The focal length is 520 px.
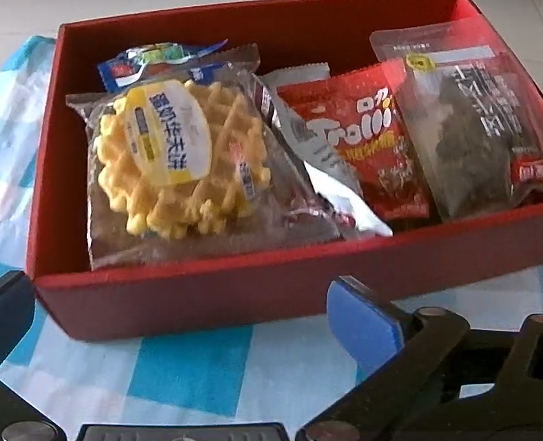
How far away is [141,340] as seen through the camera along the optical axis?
0.256 meters

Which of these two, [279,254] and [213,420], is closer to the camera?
[279,254]

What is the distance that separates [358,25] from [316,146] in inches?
6.05

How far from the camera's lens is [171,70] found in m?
0.245

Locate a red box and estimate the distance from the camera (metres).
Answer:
(254, 291), 0.227 metres

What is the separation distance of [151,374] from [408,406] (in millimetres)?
197

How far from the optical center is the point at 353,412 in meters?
0.071

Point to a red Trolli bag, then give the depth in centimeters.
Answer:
(371, 147), 26.7 centimeters

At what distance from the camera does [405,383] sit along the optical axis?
0.078m

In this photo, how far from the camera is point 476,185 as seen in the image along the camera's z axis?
0.788ft

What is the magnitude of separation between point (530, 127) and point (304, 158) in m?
0.135

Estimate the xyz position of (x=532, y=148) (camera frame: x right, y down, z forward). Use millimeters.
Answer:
(139, -33, 245)

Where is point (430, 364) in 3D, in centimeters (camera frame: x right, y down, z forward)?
(2.8, 2.5, 8.5)

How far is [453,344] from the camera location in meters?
0.092

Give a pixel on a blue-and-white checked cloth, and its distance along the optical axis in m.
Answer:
(185,374), 0.248 m

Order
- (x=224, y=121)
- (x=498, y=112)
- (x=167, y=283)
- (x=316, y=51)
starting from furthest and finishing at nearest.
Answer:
(x=316, y=51), (x=498, y=112), (x=224, y=121), (x=167, y=283)

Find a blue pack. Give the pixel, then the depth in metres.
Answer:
(158, 60), 0.258 metres

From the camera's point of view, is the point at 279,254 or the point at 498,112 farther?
the point at 498,112

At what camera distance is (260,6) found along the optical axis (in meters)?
0.307

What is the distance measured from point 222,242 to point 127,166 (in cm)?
5.1

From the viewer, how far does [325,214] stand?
0.224 metres

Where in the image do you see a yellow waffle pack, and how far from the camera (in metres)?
[178, 167], 0.212 metres
